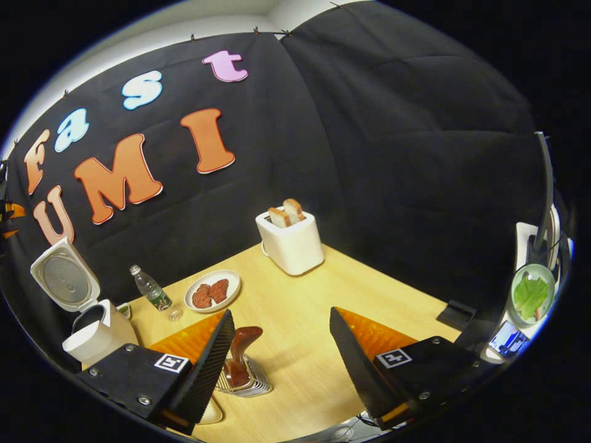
Looking at the wooden table seen at (306, 363) and the white toaster seen at (289, 241), the one further back is the white toaster.
Looking at the surface at (306, 125) and the surface at (278, 354), the one further back is the surface at (306, 125).
Looking at the surface at (410, 133) and the surface at (172, 311), the one further back is the surface at (410, 133).
Looking at the surface at (355, 167) and the surface at (214, 125), the one further back is the surface at (355, 167).
